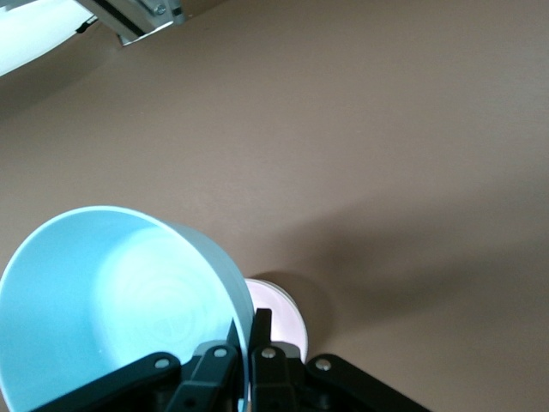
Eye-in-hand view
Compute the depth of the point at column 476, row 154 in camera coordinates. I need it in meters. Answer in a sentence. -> The camera sees the point at column 476, row 154 at a depth of 0.327 m.
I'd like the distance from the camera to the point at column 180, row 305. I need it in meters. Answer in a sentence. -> The point at column 180, row 305 has a depth from the camera of 0.180 m.
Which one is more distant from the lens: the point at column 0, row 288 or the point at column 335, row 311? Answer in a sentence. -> As for the point at column 0, row 288 and the point at column 335, row 311, the farther away is the point at column 335, row 311.
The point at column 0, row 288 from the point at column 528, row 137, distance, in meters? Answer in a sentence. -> In the real scene, the point at column 0, row 288 and the point at column 528, row 137 are separated by 0.414 m, point to point.
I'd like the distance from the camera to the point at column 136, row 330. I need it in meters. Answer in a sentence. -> In camera coordinates, the point at column 136, row 330 has a depth of 0.181 m.
